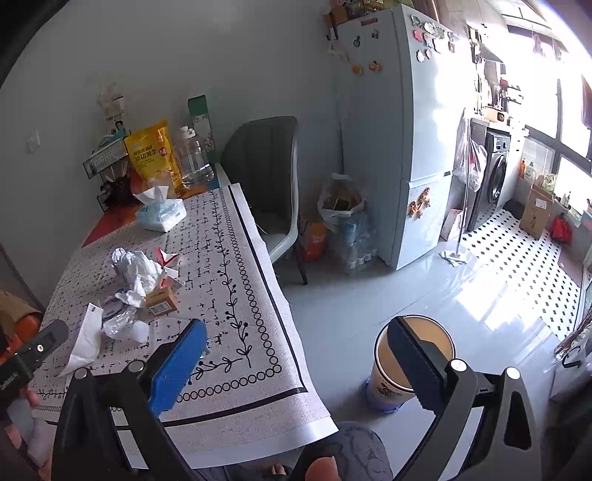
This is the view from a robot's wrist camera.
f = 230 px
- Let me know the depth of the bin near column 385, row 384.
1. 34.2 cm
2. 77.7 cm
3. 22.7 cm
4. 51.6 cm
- 4.
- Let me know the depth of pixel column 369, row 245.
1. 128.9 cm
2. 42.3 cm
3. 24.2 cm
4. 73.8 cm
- 1.
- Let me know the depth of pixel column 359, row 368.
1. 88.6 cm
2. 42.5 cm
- 1.
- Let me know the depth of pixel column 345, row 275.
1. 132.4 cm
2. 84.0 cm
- 1.
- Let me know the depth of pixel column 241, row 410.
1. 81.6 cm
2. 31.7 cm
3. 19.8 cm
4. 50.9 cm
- 3.
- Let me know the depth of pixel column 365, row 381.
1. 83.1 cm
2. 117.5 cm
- 1.
